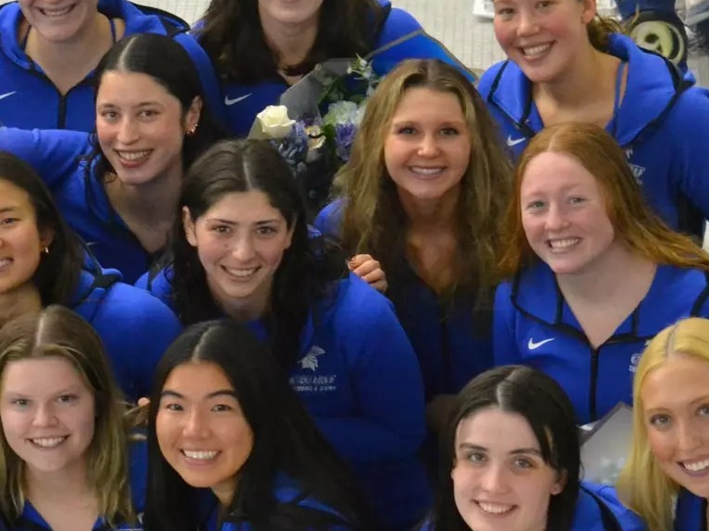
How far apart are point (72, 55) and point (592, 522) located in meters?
3.34

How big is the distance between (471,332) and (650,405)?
1.73m

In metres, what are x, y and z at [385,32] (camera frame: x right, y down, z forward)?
(0.08, -0.57, 10.06)

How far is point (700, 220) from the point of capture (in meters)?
9.35

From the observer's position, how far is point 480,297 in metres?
8.48

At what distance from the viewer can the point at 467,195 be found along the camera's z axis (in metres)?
8.66

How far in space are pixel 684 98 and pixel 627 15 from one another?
20.5 feet

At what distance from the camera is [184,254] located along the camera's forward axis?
332 inches

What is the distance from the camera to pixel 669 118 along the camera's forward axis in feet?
29.6

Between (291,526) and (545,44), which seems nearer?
(291,526)

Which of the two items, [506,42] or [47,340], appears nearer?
[47,340]

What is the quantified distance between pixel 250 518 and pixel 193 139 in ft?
7.33

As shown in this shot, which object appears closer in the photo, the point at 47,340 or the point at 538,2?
the point at 47,340

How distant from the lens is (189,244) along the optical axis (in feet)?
27.5

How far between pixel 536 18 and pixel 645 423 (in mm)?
2152

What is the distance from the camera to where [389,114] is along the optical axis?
28.2 feet

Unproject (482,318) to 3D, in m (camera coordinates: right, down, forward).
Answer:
(0.26, 0.11, 8.50)

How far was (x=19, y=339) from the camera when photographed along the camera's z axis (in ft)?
24.9

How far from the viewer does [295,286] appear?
27.2 ft

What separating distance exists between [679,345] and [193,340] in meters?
0.96

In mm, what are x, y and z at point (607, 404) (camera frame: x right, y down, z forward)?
(493, 270, 8059)
